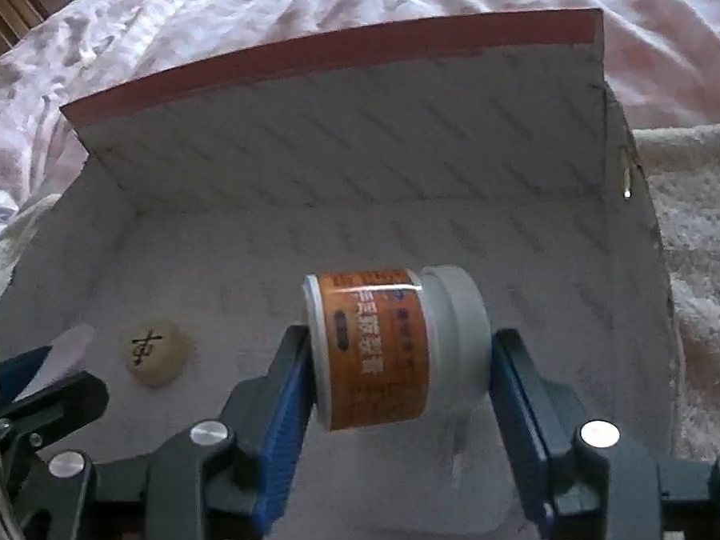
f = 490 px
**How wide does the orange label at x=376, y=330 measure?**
~0.9 inches

